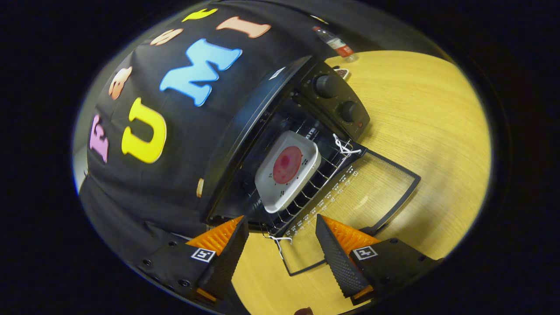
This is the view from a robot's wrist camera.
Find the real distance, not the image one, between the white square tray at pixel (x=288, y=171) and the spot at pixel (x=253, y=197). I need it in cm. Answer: 11.4 centimetres
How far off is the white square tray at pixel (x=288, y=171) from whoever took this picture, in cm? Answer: 23.1 centimetres
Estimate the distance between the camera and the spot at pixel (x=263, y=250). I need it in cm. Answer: 25.4 centimetres
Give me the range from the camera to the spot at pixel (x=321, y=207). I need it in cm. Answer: 22.1 centimetres
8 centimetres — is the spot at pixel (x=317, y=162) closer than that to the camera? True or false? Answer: false
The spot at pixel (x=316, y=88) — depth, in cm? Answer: 14.9 centimetres
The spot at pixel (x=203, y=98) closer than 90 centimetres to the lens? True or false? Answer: true
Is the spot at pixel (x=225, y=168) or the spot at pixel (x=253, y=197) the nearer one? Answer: the spot at pixel (x=225, y=168)
